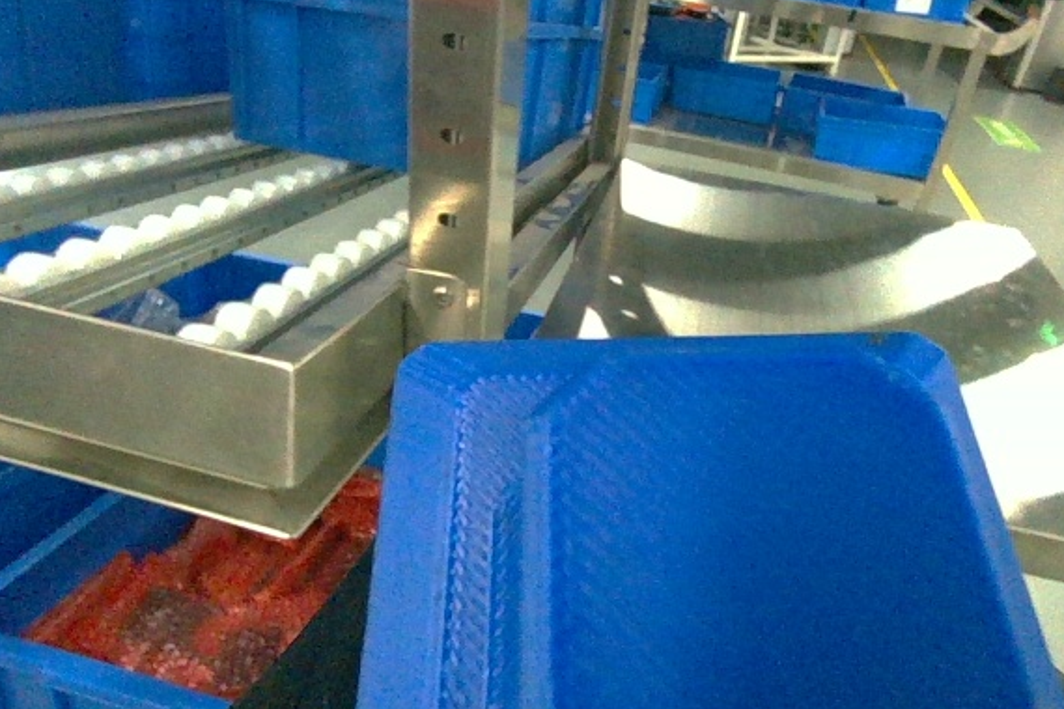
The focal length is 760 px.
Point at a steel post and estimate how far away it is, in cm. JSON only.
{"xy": [467, 86], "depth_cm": 39.4}
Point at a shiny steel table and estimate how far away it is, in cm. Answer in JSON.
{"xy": [807, 262], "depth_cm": 85.4}
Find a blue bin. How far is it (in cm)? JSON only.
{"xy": [75, 693], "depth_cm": 60.8}
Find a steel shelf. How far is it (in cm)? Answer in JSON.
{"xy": [189, 396], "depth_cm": 35.5}
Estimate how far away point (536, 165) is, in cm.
85.7
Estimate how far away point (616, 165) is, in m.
1.047
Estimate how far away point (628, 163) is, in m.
1.052
